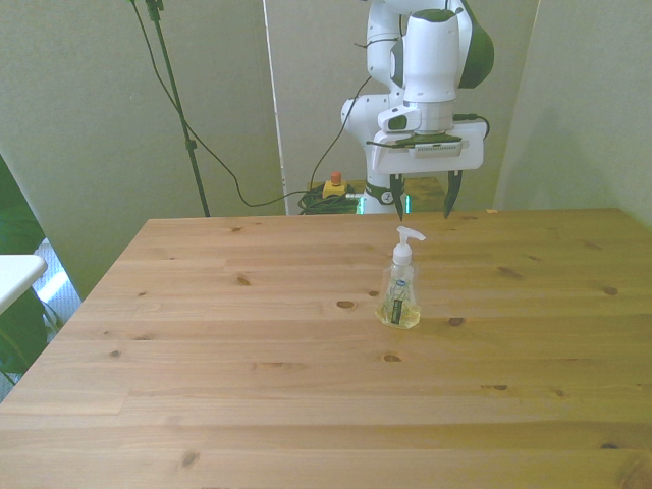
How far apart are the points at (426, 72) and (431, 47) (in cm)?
3.6
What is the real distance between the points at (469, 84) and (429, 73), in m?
0.14
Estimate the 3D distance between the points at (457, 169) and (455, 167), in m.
0.01
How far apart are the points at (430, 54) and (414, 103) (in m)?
0.08
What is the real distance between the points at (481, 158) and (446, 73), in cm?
16.6
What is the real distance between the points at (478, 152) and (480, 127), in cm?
4.2
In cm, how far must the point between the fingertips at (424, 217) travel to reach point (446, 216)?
4.2
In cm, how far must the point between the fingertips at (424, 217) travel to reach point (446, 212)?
4.3
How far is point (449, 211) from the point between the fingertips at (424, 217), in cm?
4.9
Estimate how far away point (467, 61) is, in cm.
69.3
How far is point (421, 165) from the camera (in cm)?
71.8
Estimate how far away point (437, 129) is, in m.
0.67
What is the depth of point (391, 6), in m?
0.83
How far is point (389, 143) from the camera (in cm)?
69.9
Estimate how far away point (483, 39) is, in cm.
68.7
